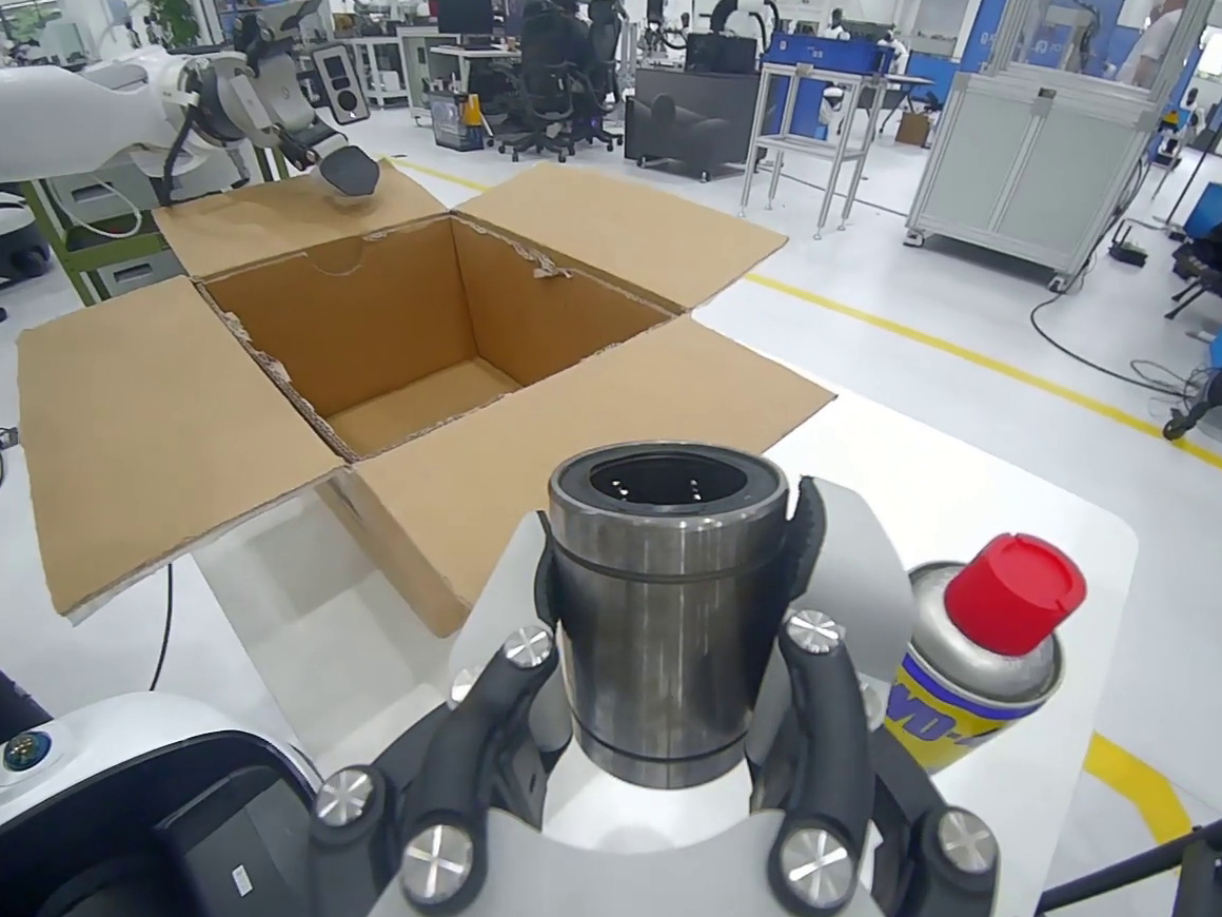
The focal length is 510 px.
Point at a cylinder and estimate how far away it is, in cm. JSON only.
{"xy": [669, 537], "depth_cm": 8.7}
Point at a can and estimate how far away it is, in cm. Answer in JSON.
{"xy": [983, 660], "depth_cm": 16.9}
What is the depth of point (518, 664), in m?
0.08
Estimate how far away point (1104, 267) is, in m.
2.92
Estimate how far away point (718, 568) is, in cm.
9.0
